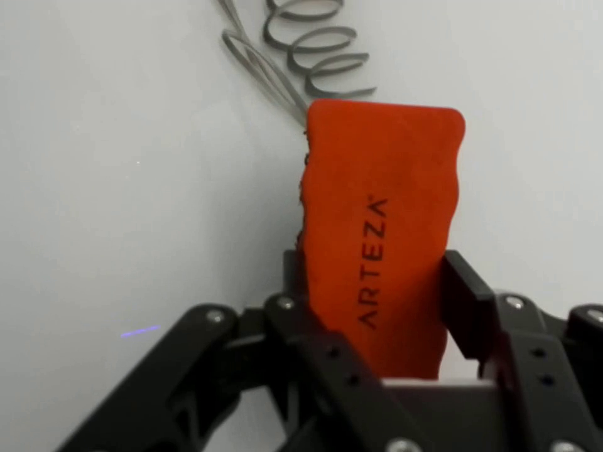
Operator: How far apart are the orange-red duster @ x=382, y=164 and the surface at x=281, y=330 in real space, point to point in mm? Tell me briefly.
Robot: The orange-red duster @ x=382, y=164 and the surface at x=281, y=330 sit about 67 millimetres from each other.
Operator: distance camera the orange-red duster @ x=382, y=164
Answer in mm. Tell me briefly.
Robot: The depth of the orange-red duster @ x=382, y=164 is 149 millimetres.
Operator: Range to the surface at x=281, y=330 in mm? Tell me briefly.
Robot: Relative to the camera, the surface at x=281, y=330 sits at a depth of 111 millimetres.
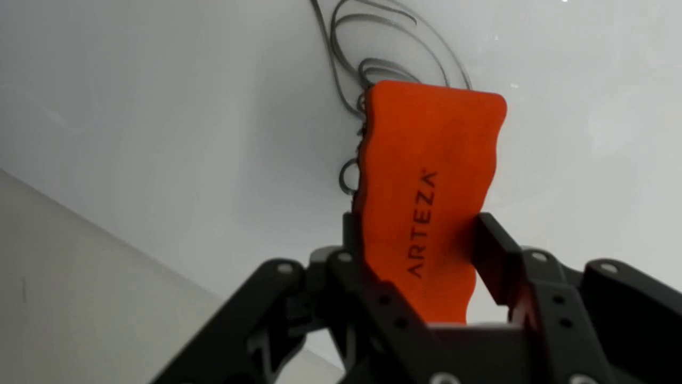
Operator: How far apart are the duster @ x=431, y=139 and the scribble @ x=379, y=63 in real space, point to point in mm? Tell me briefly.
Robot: The duster @ x=431, y=139 and the scribble @ x=379, y=63 sit about 118 millimetres from each other.
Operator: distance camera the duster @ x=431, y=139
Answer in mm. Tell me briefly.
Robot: The depth of the duster @ x=431, y=139 is 153 millimetres.
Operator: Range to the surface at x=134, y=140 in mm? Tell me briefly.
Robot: Relative to the camera, the surface at x=134, y=140 sits at a depth of 335 millimetres.
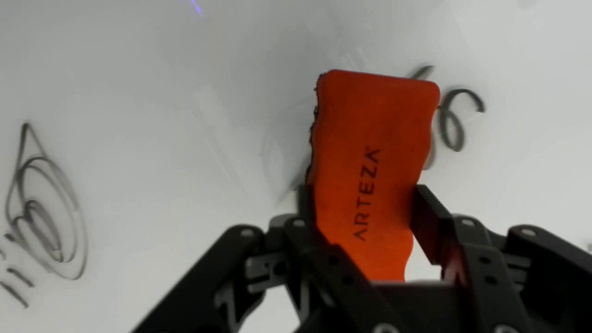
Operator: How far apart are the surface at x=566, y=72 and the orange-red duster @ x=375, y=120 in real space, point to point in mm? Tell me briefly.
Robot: The surface at x=566, y=72 and the orange-red duster @ x=375, y=120 sit about 149 millimetres from each other.
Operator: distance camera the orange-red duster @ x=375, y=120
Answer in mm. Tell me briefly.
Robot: The depth of the orange-red duster @ x=375, y=120 is 149 millimetres.
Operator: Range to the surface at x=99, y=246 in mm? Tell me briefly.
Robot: Relative to the camera, the surface at x=99, y=246 sits at a depth of 291 millimetres.
